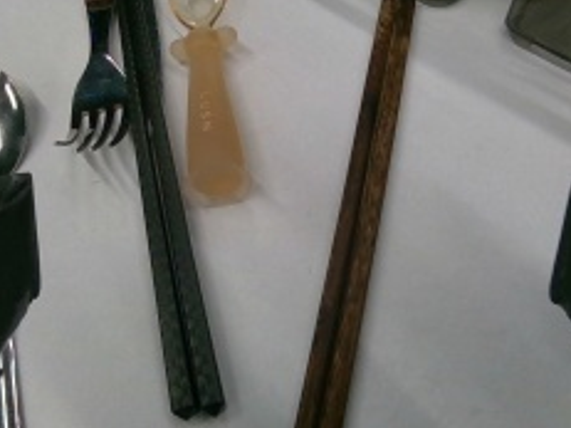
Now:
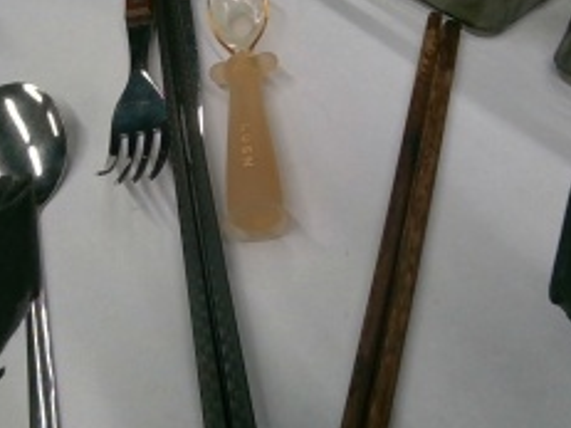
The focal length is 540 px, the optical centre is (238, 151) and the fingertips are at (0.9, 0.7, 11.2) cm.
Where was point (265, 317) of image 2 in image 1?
[229, 280]
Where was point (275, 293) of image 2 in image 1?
[238, 255]
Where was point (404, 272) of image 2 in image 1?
[365, 225]
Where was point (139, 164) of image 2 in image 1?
[100, 136]
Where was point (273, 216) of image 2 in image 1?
[234, 180]
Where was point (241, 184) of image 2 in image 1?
[201, 150]
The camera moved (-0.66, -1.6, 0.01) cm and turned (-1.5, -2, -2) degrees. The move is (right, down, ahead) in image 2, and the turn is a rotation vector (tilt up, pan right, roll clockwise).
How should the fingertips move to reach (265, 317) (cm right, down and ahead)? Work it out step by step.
Match in image 1: (229, 280)
Lens distortion: small
With the camera's turn undone = (229, 280) rotated by (1.5, 2, 2) degrees = (244, 265)
Parallax in y = 265 - 317 = -52 px
Pixels from centre = 265 - 151 = 114 px
Depth = (focal length × move down - pixels from centre × move ahead) / parallax = (540 × (-1.6) - 114 × 0.01) / (-52) = (-864 - 1.14) / (-52) = -865.14 / (-52) = 16.6 cm
Right of the camera = (x - centre x) × depth / focal length = (265 - 238) × 16.6 / 540 = 0.8 cm
Down from the camera = (y - centre y) × depth / focal length = (317 - 151) × 16.6 / 540 = 5.1 cm
From the fingertips = (right, down, depth) - fingertips = (0.8, 5.1, 16.6) - (0.9, 0.7, 11.2) = (-0.1, 4.4, 5.4) cm
Is that point where the fingertips would close? no
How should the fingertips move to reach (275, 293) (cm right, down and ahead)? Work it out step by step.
Match in image 1: (238, 255)
Lens distortion: small
With the camera's turn undone = (238, 255) rotated by (1.5, 2, 2) degrees = (253, 241)
Parallax in y = 241 - 293 = -52 px
Pixels from centre = 241 - 151 = 90 px
Depth = (focal length × move down - pixels from centre × move ahead) / parallax = (540 × (-1.6) - 90 × 0.01) / (-52) = (-864 - 0.9) / (-52) = -864.9 / (-52) = 16.6 cm
Right of the camera = (x - centre x) × depth / focal length = (275 - 238) × 16.6 / 540 = 1.1 cm
Down from the camera = (y - centre y) × depth / focal length = (293 - 151) × 16.6 / 540 = 4.4 cm
From the fingertips = (right, down, depth) - fingertips = (1.1, 4.4, 16.6) - (0.9, 0.7, 11.2) = (0.2, 3.7, 5.4) cm
Is that point where the fingertips would close? no
